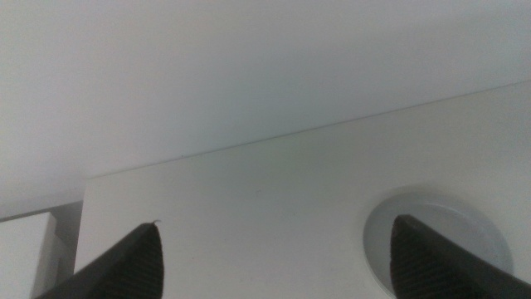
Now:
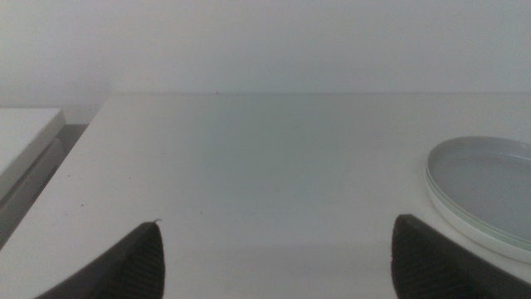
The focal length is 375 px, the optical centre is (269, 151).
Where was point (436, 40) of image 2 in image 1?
[374, 77]
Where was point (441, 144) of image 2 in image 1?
[383, 202]
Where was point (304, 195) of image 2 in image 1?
[282, 280]
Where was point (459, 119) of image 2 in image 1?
[400, 150]
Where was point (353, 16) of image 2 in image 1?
[296, 77]
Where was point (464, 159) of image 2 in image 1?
[402, 209]
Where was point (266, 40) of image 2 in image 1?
[224, 111]
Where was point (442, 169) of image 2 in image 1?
[385, 226]
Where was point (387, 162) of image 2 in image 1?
[343, 224]
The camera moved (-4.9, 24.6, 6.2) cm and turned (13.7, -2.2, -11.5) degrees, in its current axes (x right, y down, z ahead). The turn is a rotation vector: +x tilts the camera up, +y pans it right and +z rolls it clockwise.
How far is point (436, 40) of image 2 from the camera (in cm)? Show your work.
In image 1: (374, 77)
Lens distortion: small
Corrected for the turn = (374, 77) rotated by (-13.7, 2.2, 11.5) degrees = (392, 190)
Shift in y = 190 - 40 = 150 px
Pixels from centre = 190 - 151 = 39 px
Depth = (focal length * move down - pixels from centre * move ahead) / shift = (375 * 24.6 - 39 * 6.2) / 150 = (9225 - 241.8) / 150 = 8983.2 / 150 = 59.9 cm
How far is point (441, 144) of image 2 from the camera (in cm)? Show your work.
In image 1: (383, 202)
Lens distortion: small
Corrected for the turn = (383, 202) rotated by (-13.7, 2.2, 11.5) degrees = (385, 325)
Shift in y = 325 - 144 = 181 px
Pixels from centre = 325 - 151 = 174 px
Depth = (focal length * move down - pixels from centre * move ahead) / shift = (375 * 24.6 - 174 * 6.2) / 181 = (9225 - 1078.8) / 181 = 8146.2 / 181 = 45.0 cm
